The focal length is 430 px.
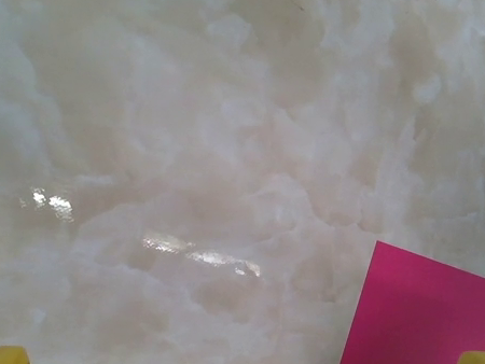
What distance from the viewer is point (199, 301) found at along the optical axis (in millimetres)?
188

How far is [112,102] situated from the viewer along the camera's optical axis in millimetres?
163

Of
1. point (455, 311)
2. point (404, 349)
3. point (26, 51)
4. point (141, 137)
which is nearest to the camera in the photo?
point (26, 51)

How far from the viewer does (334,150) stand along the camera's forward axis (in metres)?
0.221

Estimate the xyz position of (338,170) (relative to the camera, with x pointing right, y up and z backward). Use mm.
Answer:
(50, 6, -223)

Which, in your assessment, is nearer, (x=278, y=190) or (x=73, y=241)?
(x=73, y=241)

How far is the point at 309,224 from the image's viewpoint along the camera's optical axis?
0.709ft

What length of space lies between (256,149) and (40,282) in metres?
0.106

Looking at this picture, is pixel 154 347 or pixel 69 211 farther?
pixel 154 347

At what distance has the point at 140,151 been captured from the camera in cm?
17.0

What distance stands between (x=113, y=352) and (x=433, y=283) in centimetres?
20.5

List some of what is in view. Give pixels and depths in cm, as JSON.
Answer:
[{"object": "sheet", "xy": [419, 352], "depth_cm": 26.8}]

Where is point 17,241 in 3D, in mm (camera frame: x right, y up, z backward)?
(-81, -21, -150)

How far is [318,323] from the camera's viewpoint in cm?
22.5

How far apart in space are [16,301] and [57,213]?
0.115ft

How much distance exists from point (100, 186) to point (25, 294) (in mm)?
48

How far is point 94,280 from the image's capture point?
16.4 centimetres

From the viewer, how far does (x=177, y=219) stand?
0.590 ft
